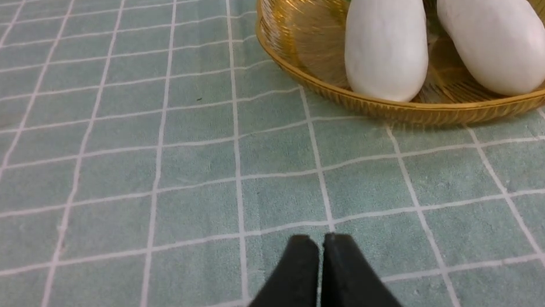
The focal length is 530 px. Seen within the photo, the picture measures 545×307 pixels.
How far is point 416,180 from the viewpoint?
11.47 inches

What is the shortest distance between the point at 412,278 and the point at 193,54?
0.829 ft

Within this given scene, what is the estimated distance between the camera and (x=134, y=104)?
0.375m

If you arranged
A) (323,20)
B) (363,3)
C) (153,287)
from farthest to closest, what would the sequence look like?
(323,20) > (363,3) > (153,287)

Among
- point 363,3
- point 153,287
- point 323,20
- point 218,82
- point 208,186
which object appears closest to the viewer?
point 153,287

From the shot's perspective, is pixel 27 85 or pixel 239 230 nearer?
pixel 239 230

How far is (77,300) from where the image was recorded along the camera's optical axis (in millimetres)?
262

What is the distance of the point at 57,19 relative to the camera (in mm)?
483

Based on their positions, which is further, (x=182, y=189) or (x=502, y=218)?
(x=182, y=189)

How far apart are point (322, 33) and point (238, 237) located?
0.206 metres

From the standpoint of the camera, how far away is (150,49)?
0.427 meters

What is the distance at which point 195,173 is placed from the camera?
0.316 m

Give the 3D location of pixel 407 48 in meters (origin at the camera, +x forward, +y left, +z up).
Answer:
(0.314, -0.082, 0.063)

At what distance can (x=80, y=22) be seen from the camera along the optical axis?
0.472 metres

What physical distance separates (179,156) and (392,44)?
0.482ft

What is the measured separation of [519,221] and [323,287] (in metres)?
0.199

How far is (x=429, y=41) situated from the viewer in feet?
1.283

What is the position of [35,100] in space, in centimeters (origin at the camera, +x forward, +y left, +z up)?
(39.1, 16.8, 3.8)

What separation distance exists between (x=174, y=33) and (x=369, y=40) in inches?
7.42

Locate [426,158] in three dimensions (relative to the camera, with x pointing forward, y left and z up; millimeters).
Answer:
(303, -90, -3)

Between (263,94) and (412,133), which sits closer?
(412,133)

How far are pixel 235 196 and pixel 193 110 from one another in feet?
0.292

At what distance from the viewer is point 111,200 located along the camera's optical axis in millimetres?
308
